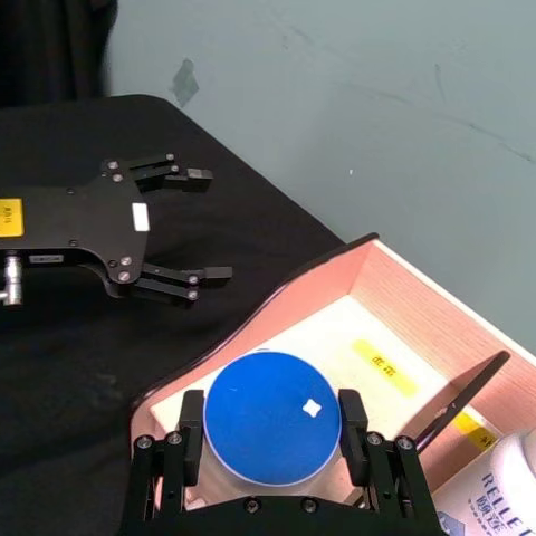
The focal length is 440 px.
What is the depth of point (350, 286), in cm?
32.9
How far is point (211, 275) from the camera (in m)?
0.278
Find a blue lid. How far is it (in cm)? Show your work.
Location: (271, 413)
Endpoints: (204, 418), (338, 418)
Size in pixels = 338 − 204 = 134 px
Real size ≈ 4.6 cm
Depth = focal length × real size / size in pixels = 440 × 4.6 / 134 = 15.1 cm
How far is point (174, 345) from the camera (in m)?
0.375
